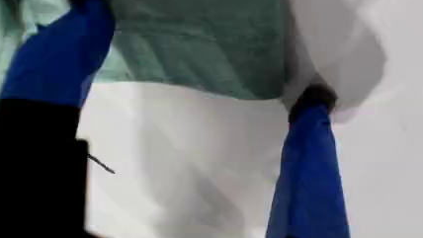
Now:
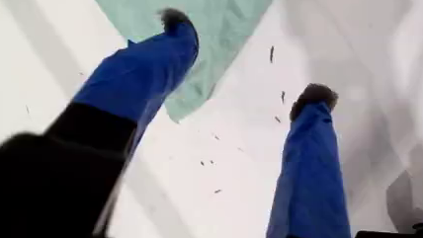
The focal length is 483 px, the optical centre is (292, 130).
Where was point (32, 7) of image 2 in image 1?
out of view
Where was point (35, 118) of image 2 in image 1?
out of view
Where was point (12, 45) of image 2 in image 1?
out of view
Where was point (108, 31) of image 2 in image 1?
out of view
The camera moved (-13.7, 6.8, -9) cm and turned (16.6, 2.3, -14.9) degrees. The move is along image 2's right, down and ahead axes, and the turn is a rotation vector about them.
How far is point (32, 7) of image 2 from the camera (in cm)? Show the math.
Same point in image 1: out of view, so can't triangulate
Depth ≈ 36.5 cm
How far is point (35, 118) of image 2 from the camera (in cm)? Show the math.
Same point in image 1: out of view, so can't triangulate
Depth ≈ 40.3 cm
